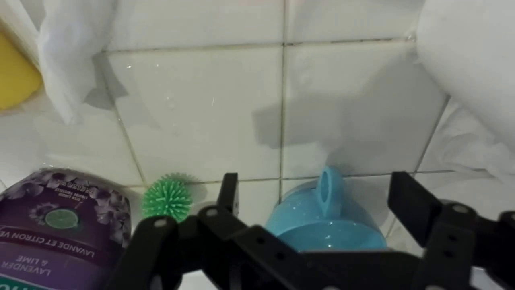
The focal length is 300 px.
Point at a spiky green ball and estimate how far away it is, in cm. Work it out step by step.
Location: (166, 199)
Edge pixels: (143, 195), (191, 203)
Apparent span = sqrt((191 - 143)**2 + (203 - 195)**2) = 49 px
True span ~ 3.6 cm
Depth = focal length * true span / apparent span = 300 * 3.6 / 49 = 22.0 cm
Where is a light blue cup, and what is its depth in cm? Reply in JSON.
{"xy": [299, 211], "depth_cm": 22.4}
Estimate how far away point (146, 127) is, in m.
0.209
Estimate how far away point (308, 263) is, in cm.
8.0
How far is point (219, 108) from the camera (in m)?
0.200
